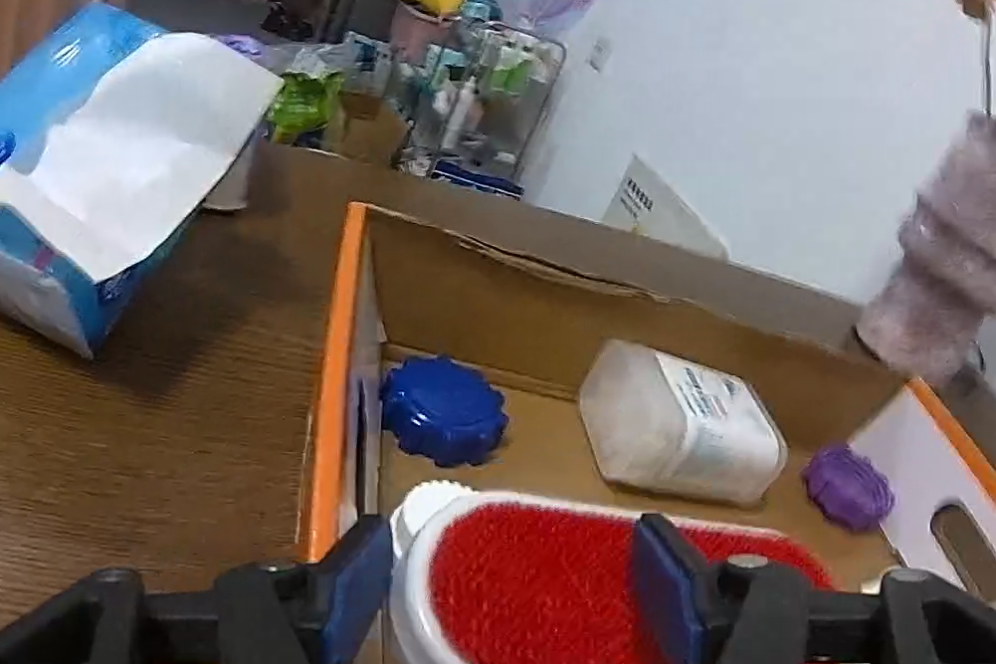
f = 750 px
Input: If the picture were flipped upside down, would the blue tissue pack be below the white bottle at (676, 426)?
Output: yes
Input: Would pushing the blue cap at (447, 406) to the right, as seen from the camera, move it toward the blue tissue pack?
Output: no
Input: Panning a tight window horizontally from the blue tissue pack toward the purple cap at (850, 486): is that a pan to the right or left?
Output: right
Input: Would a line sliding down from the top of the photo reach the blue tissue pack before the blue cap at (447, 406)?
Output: yes
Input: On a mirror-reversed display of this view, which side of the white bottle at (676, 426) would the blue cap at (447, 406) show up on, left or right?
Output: right
